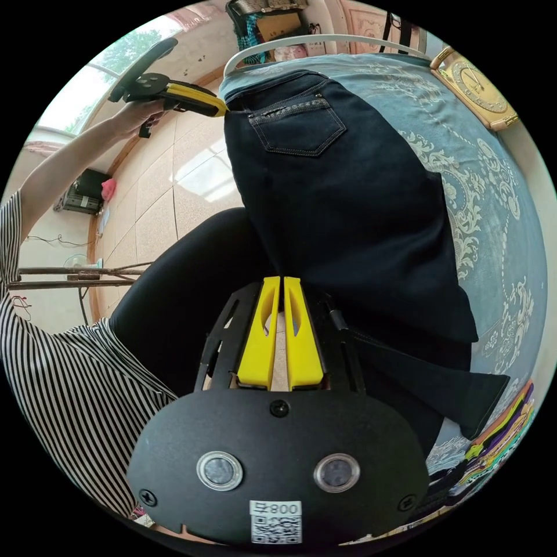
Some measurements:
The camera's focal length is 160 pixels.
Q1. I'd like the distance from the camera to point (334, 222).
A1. Roughly 227 mm.

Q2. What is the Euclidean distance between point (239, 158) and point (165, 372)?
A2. I get 429 mm.

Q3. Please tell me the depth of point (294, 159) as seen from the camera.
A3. Approximately 235 mm.

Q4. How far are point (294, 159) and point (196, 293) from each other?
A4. The distance is about 280 mm.

